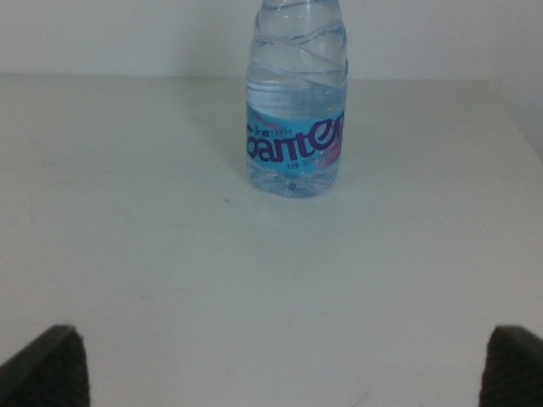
Sideways, where's the bottle compared to the fingertips? No need to be exact. Write numbers in words. Right: twenty millimetres.
How far should I advance the hand so its fingertips are level with the bottle? No need to be exact. Write numbers in words. Three hundred ten millimetres.
